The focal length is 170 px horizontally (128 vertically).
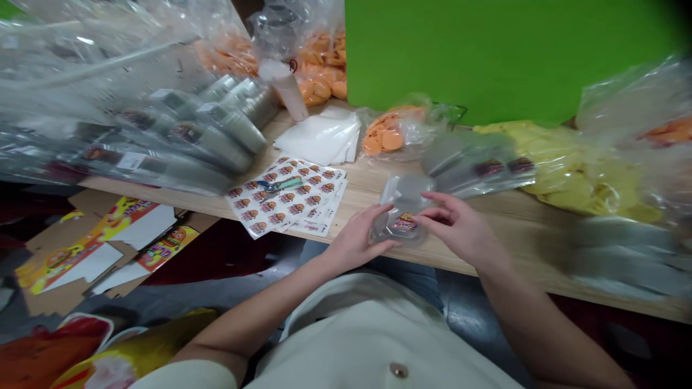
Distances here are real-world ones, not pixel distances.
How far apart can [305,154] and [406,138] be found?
276mm

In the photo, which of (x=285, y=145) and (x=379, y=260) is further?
(x=285, y=145)

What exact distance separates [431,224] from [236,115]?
506 millimetres

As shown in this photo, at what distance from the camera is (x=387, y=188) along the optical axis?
0.32m

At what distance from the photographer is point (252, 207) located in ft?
1.36

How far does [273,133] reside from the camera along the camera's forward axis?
53.7 centimetres

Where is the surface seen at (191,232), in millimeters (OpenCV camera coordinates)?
(-477, 156, 509)

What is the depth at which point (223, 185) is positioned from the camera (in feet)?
1.40

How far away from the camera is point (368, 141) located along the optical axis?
18.11 inches

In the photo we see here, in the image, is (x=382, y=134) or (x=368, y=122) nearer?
(x=382, y=134)

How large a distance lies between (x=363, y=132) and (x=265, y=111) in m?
0.31

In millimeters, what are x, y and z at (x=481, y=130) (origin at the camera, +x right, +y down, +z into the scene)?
(374, -237, 483)

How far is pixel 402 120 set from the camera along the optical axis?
0.39 m

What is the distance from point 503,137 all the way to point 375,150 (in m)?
0.28

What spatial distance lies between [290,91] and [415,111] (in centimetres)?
33.6

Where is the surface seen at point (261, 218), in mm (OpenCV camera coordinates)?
(-207, 77, 399)

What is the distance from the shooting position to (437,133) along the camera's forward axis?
1.442 ft

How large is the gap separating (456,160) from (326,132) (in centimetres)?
35.5

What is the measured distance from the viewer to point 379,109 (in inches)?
20.84

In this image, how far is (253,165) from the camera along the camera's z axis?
18.68 inches
